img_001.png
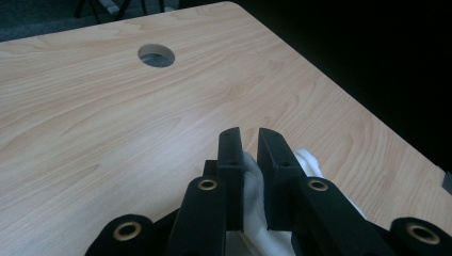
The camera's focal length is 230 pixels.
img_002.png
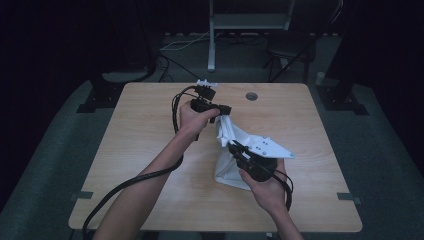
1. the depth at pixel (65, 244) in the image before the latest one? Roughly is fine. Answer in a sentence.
From where the picture was taken, pixel (65, 244) in the image before the latest one is about 172 mm away.
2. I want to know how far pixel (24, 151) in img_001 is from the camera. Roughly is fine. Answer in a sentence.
The estimated depth of pixel (24, 151) in img_001 from the camera is 200 mm.
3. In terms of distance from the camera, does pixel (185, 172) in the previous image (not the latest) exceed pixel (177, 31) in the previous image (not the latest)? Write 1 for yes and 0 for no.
0
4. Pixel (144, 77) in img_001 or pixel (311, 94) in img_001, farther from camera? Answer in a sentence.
Of the pair pixel (144, 77) in img_001 and pixel (311, 94) in img_001, the one farther out is pixel (311, 94) in img_001.
